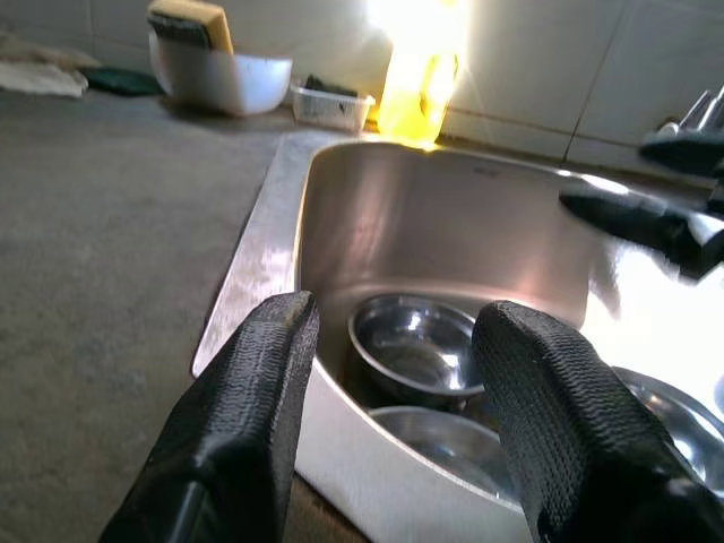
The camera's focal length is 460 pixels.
> nearer the camera? the spot at (474, 276) or the spot at (33, 117)
the spot at (33, 117)
> From the camera's point of view, is the spot at (151, 127) or the spot at (277, 395) farther away?
the spot at (151, 127)
> Please determine whether the spot at (102, 186) is closer to the camera than the spot at (370, 247).
yes
> Along the viewing direction, how far away is the spot at (390, 232)?
21.2in
